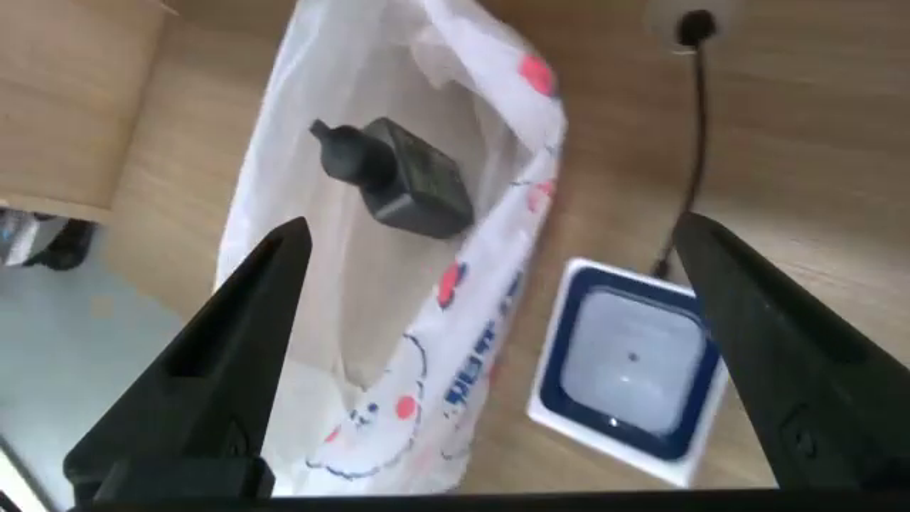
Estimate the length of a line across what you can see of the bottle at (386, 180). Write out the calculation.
Physical size ≈ 5.8 cm
Opposite edges: (368, 209), (416, 137)
Size in the image = √((416 − 368)² + (209 − 137)²) = 87 px
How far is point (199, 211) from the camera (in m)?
0.513
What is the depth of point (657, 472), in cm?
23.8
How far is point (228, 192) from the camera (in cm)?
49.6
